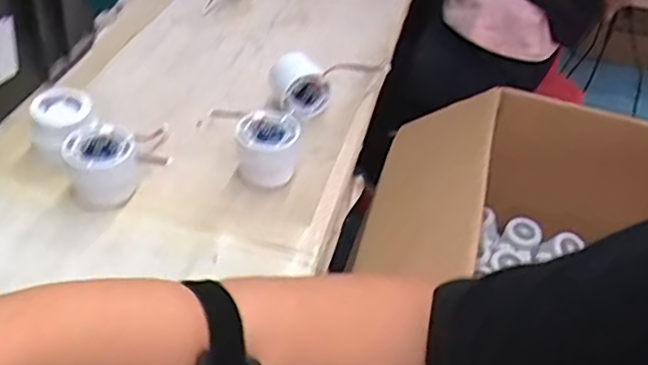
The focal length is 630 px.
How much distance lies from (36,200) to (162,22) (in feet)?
1.02

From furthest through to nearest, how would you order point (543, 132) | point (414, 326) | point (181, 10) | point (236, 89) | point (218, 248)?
point (543, 132), point (181, 10), point (236, 89), point (218, 248), point (414, 326)

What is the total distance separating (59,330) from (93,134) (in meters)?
0.27

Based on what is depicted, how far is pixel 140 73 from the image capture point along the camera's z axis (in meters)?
0.66

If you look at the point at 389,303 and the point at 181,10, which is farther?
the point at 181,10

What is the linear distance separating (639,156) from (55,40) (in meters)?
0.81

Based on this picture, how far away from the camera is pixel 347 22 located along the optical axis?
800mm

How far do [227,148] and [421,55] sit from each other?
2.429 feet

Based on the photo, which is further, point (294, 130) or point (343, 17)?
point (343, 17)

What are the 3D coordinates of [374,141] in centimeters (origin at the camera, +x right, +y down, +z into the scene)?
(11.5, -9.2, 141.8)

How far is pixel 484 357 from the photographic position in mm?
335

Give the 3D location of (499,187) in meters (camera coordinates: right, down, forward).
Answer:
(0.317, 0.008, 1.134)

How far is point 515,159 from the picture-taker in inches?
42.05

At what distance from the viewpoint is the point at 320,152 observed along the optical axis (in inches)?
22.85

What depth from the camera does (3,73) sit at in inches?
22.25

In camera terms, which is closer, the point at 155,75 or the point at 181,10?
the point at 155,75

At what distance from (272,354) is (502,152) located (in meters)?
0.82

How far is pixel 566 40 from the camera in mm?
1238

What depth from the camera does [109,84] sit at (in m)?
0.65

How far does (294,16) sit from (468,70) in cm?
47.0

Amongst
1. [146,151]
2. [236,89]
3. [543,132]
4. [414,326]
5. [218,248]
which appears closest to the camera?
[414,326]

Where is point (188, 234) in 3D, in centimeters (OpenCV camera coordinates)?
(-10.9, 4.2, 50.5)

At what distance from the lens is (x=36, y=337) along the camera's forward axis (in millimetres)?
264
